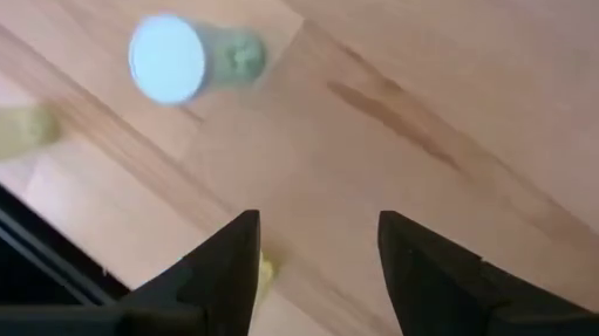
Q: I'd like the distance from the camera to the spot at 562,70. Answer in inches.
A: That's 5.7 inches.
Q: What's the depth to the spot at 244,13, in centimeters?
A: Roughly 16.5 centimeters from the viewpoint.
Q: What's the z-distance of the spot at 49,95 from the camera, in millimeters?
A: About 202 millimeters from the camera.
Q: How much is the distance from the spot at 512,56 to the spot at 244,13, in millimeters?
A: 110 millimeters or so.
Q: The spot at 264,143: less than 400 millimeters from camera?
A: yep
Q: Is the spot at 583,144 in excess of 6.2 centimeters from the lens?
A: yep
